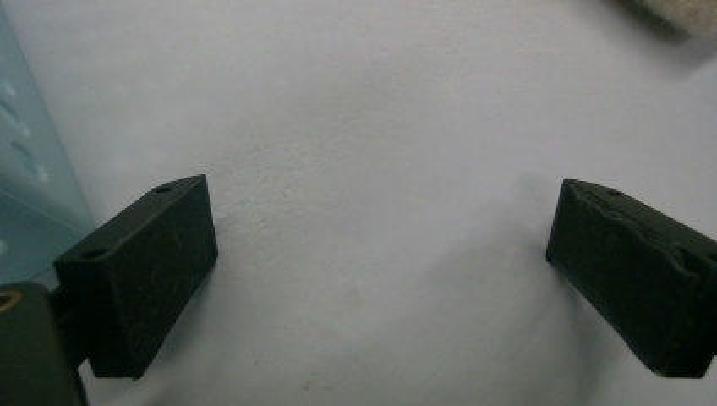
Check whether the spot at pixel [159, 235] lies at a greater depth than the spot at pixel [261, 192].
no
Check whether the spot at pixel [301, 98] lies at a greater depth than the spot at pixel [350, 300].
yes
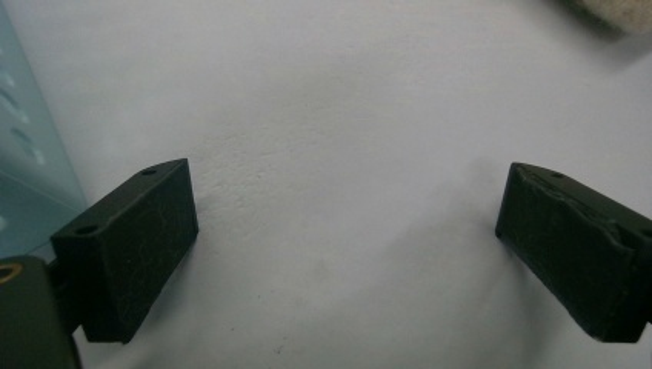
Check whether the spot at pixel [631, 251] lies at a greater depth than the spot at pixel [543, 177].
no
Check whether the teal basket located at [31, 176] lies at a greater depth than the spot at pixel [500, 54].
no
